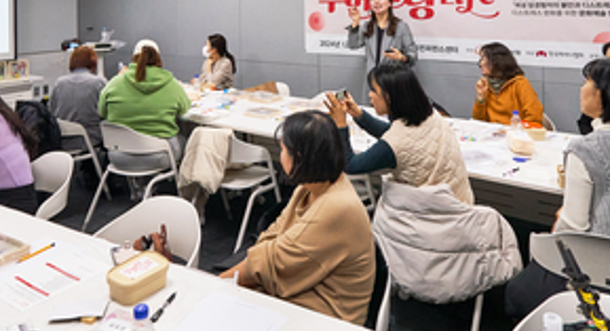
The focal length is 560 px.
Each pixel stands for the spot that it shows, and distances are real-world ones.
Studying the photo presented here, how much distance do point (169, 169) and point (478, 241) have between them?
7.77ft

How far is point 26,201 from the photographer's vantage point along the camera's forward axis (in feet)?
9.67

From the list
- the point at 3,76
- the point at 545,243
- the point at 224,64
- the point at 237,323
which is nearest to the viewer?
the point at 237,323

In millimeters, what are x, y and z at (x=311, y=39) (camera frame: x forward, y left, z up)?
(5989, -41, 1398)

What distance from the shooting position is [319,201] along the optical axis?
187cm

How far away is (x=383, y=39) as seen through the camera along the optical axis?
5.27m

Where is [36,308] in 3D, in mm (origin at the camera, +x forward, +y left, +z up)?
(1605, 778, -406)

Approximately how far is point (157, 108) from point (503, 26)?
3.09 metres

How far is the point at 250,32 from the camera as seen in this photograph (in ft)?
21.1

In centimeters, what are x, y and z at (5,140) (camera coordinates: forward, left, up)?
(279, 156, 14)

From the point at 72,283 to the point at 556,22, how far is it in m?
4.36

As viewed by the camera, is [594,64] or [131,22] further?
[131,22]

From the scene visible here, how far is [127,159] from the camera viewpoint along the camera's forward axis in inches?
156

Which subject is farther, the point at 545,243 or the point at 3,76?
the point at 3,76

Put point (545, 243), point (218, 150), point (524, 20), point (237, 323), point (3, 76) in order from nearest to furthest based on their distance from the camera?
point (237, 323) < point (545, 243) < point (218, 150) < point (524, 20) < point (3, 76)

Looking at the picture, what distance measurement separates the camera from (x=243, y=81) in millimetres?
6612

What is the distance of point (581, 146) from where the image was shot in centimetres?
218

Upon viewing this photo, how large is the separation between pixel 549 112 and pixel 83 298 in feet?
14.2

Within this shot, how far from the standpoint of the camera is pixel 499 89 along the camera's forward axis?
415 centimetres

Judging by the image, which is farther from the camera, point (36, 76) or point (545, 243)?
point (36, 76)

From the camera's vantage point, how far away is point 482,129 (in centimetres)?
385

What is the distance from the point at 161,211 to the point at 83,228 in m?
2.06

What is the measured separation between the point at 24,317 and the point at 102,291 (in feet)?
0.75
